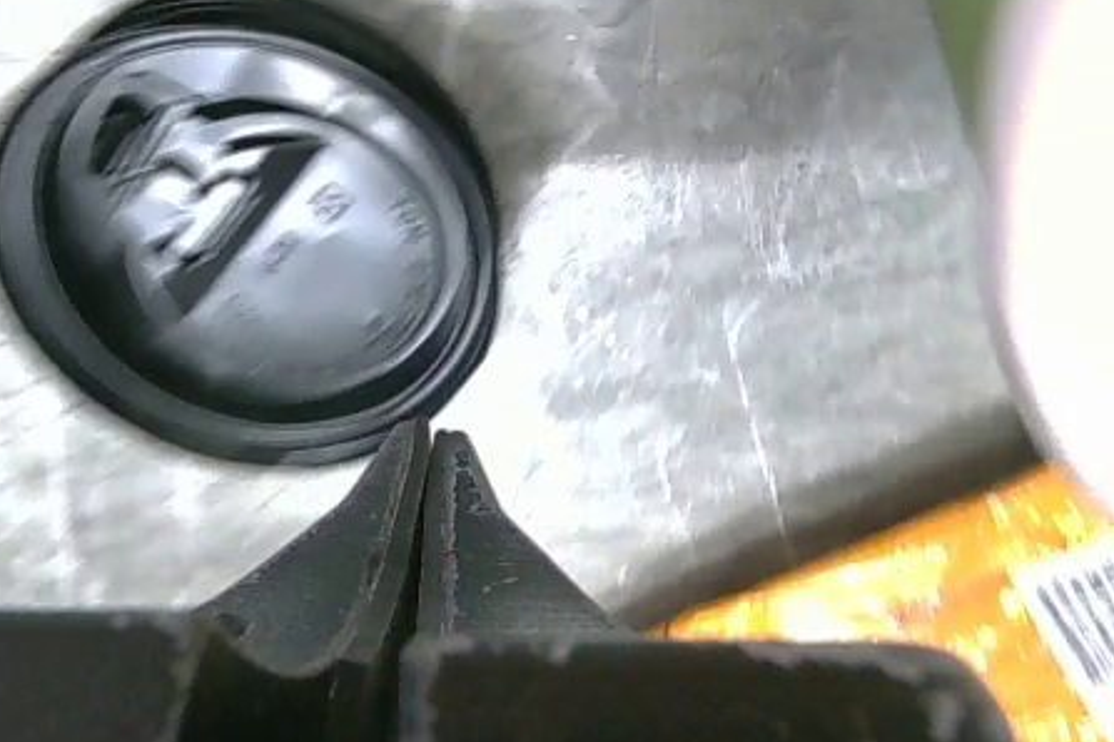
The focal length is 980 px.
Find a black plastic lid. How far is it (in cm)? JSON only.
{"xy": [242, 205], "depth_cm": 17.4}
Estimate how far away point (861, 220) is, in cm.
18.4
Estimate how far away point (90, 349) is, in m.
0.184
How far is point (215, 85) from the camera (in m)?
0.162
